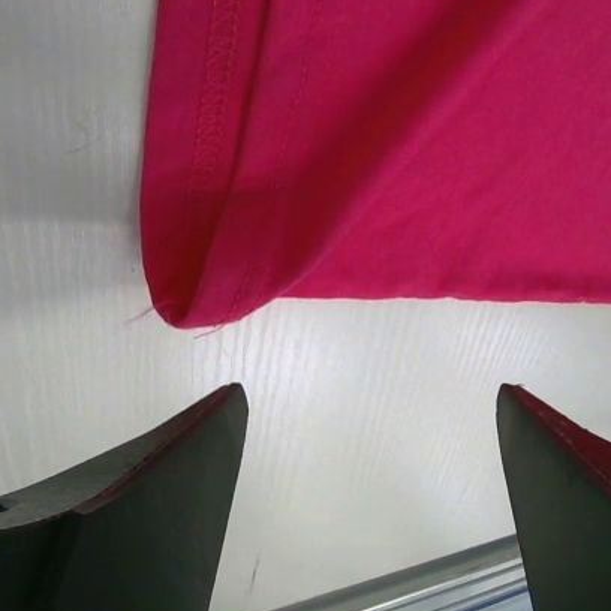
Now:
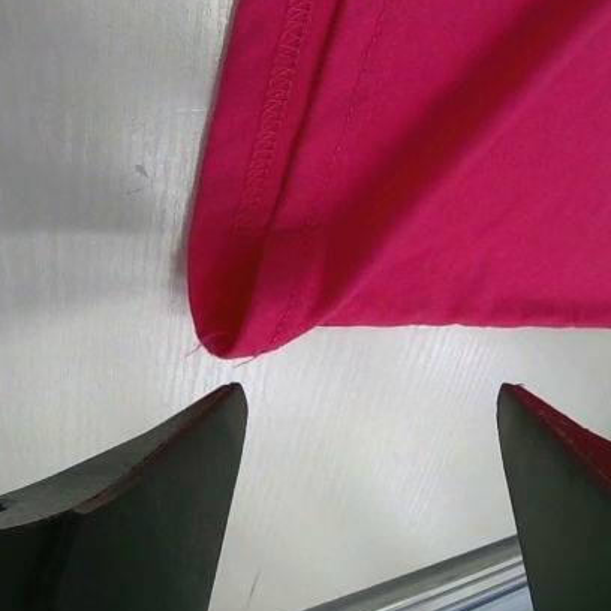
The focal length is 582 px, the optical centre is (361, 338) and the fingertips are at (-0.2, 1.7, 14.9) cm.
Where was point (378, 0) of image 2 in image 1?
out of view
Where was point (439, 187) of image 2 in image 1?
[410, 143]
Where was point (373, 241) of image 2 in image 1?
[339, 203]
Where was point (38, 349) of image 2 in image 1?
out of view
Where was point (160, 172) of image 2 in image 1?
[105, 128]
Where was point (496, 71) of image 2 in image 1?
[469, 11]
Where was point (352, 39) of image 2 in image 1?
out of view
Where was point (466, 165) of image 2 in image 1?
[439, 117]
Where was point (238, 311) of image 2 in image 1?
[193, 278]
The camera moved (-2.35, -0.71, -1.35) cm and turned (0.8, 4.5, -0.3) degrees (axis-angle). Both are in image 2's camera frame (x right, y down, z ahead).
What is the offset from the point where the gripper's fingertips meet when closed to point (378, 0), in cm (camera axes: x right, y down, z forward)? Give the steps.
In image 1: out of view, so can't triangulate
Depth ≈ 15.1 cm
Right of the camera ≈ 0.5 cm
Down from the camera ≈ -9.0 cm
From the fingertips = (right, down, depth) - fingertips = (0.5, -9.0, 15.1) - (-0.2, 1.7, 14.9) = (0.7, -10.7, 0.2) cm
Would closing now pinch that exact spot? no
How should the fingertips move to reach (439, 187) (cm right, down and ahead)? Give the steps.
In image 1: (410, 143)
Lens distortion: small
With the camera's turn undone = (410, 143) rotated by (-0.8, -4.5, 0.3) degrees = (365, 153)
Shift in x = 365 - 439 = -74 px
Pixels from centre = 365 - 361 = 4 px
Depth = (focal length × move right - pixels from centre × move ahead) / shift = (582 × (-2.35) - 4 × (-1.35)) / (-74) = (-1367.7 - (-5.4)) / (-74) = -1362.3 / (-74) = 18.4 cm
Right of the camera = (x - centre x) × depth / focal length = (439 - 361) × 18.4 / 582 = 2.5 cm
Down from the camera = (y - centre y) × depth / focal length = (187 - 338) × 18.4 / 582 = -4.8 cm
From the fingertips = (right, down, depth) - fingertips = (2.5, -4.8, 18.4) - (-0.2, 1.7, 14.9) = (2.7, -6.5, 3.5) cm
Would closing now pinch that exact spot? no
